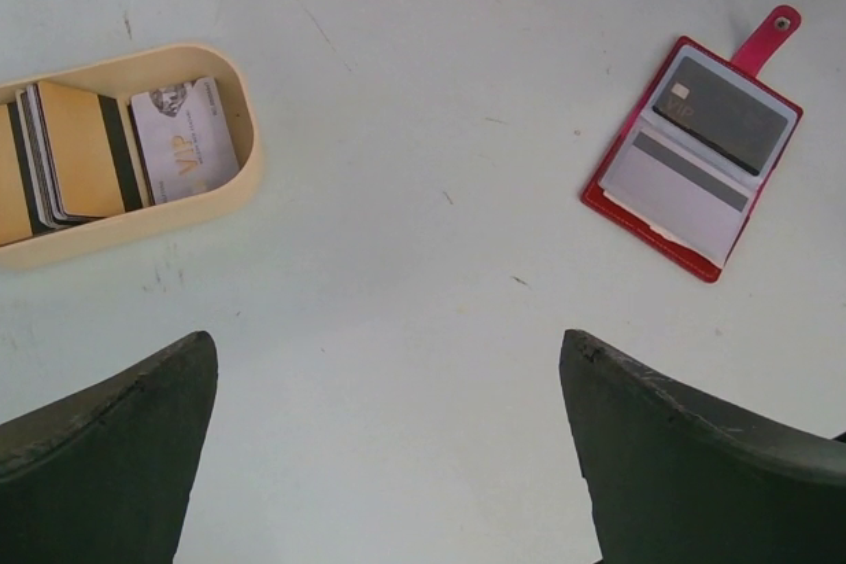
Which direction, right or left, gets the card holder at 675,187 over to the tan tray at 122,77?
1: right 2: left
2
which direction does the dark credit card have to move sideways to be centered in the pic?
1: right 2: left
2
With the tan tray at 122,77 as the fixed target, is the card holder at 675,187 moved down or up in the image?
1: down 2: up
2
